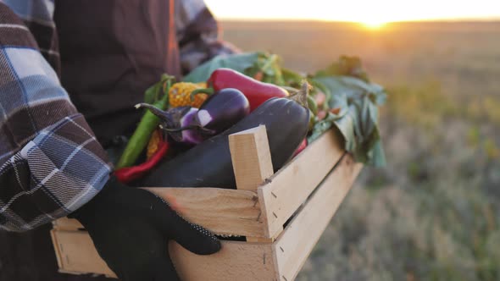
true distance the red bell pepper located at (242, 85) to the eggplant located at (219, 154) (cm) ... 17
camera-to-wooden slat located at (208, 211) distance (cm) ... 85
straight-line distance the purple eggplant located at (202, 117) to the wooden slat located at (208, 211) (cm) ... 16
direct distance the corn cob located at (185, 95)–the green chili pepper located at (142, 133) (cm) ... 9
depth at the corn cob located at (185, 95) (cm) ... 103
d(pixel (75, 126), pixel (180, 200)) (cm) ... 17
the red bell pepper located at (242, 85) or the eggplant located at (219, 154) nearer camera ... eggplant
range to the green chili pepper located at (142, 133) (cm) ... 100
